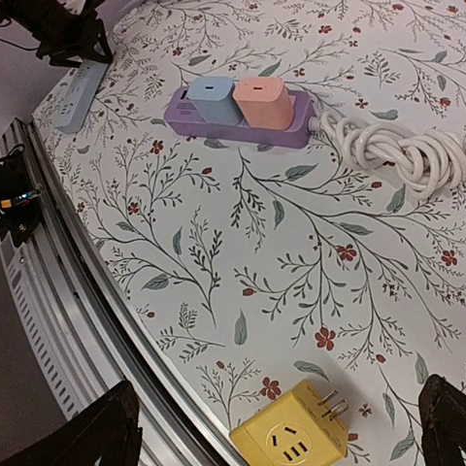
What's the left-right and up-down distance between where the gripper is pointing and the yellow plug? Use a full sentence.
The sideways and vertical offset from the gripper's axis to the yellow plug is 1.3 centimetres to the right and 11.1 centimetres down.
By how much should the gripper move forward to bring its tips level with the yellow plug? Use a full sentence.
The yellow plug lies ahead of the gripper tips, along the gripper axis, by 5.5 centimetres.
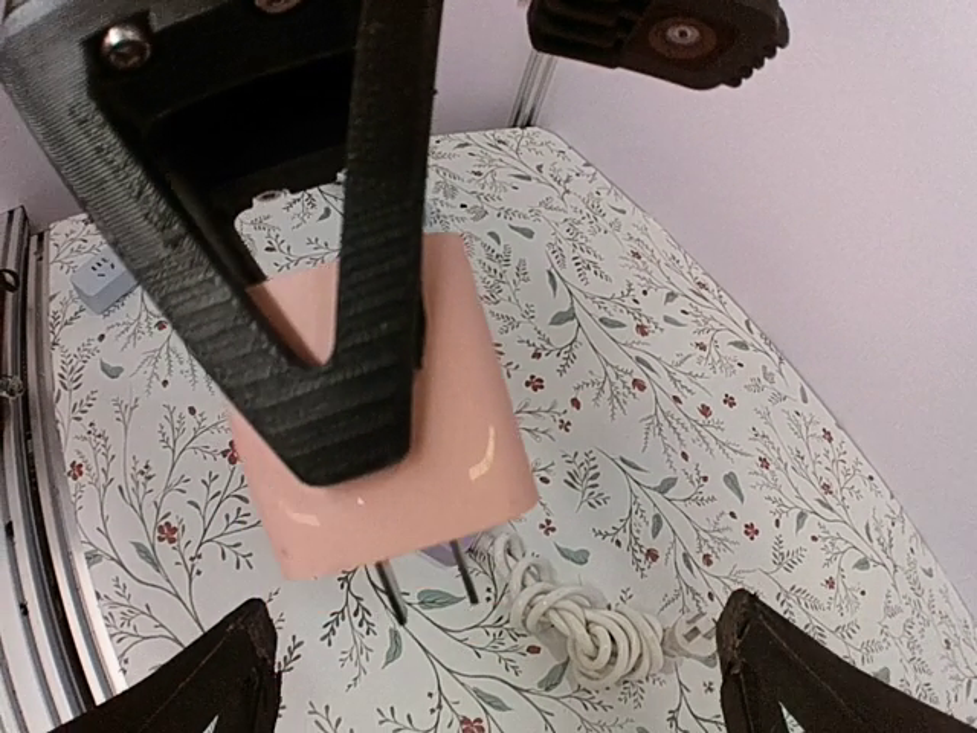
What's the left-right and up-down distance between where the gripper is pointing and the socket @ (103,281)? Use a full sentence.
The sideways and vertical offset from the gripper's axis to the socket @ (103,281) is 33.5 centimetres to the left and 0.0 centimetres up.
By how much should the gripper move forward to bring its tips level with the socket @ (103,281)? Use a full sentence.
The socket @ (103,281) lies ahead of the gripper tips, along the gripper axis, by 29.7 centimetres.
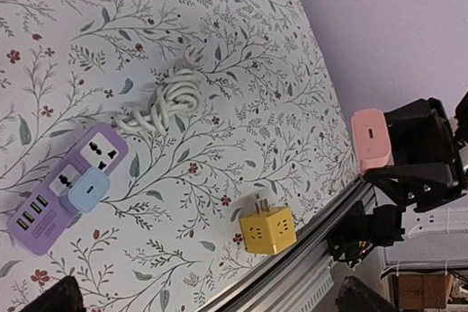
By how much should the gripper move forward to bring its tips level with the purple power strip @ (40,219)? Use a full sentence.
The purple power strip lies ahead of the gripper tips, along the gripper axis, by 14.4 centimetres.
